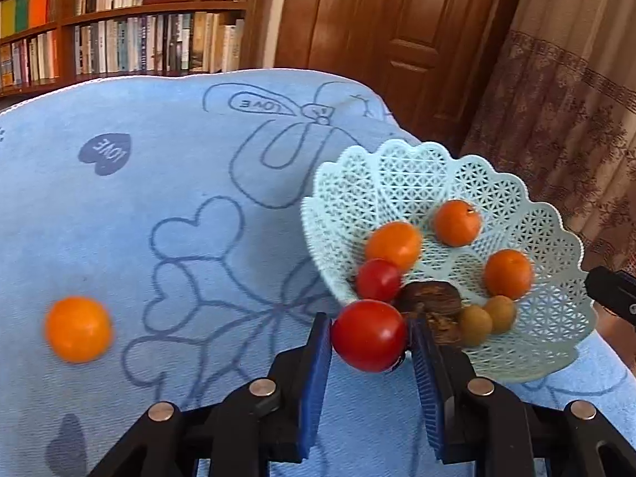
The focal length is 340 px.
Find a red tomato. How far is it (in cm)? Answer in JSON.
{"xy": [369, 336], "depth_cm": 11.4}
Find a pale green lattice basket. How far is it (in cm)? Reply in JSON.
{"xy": [550, 230], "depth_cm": 26.0}
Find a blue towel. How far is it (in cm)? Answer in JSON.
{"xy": [152, 186], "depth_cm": 24.1}
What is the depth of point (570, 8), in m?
0.68
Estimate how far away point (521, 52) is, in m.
0.88
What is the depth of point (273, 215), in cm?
25.3
